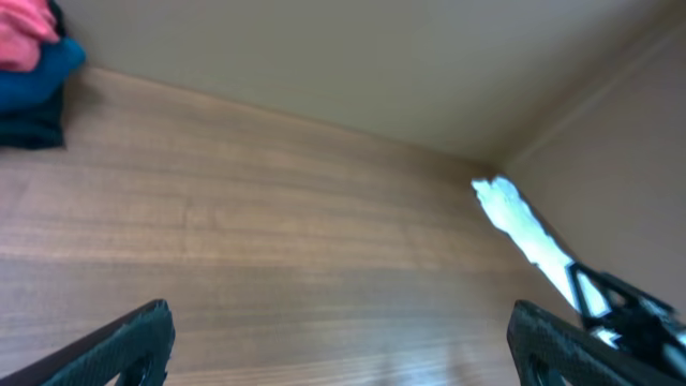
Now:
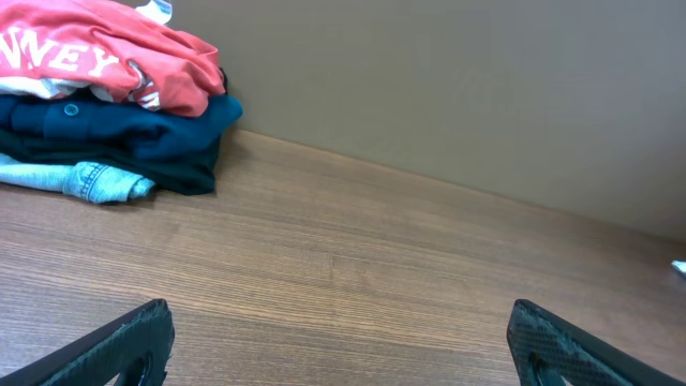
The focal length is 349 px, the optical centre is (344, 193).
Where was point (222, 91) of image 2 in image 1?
[55, 38]
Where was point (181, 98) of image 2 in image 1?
[3, 54]
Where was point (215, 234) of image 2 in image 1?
[69, 189]
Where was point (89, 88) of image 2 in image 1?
out of view
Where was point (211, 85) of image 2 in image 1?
[40, 33]
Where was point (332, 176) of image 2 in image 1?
[193, 119]
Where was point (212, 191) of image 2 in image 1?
[61, 144]
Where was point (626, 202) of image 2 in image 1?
[451, 136]
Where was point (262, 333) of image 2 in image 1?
[119, 271]
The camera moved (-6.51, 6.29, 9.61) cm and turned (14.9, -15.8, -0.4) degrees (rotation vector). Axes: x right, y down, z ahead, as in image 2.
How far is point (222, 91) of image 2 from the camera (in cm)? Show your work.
In image 1: (55, 38)
Lens distortion: small
Corrected for the turn = (55, 38) rotated by (-14.9, 15.8, 0.4) degrees = (203, 151)
Disparity in y = 151 − 91 = 60 px
Pixels from centre = 151 − 193 = -42 px
Depth = (focal length × move down − pixels from centre × move ahead) / disparity = (349 × 6.29 − (-42) × 9.61) / 60 = (2195.21 − (-403.62)) / 60 = 2598.83 / 60 = 43.3 cm
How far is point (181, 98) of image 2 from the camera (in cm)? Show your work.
In image 1: (3, 54)
Lens distortion: small
Corrected for the turn = (3, 54) rotated by (-14.9, 15.8, 0.4) degrees = (167, 165)
Disparity in y = 165 − 98 = 67 px
Pixels from centre = 165 − 193 = -28 px
Depth = (focal length × move down − pixels from centre × move ahead) / disparity = (349 × 6.29 − (-28) × 9.61) / 67 = (2195.21 − (-269.08)) / 67 = 2464.29 / 67 = 36.8 cm
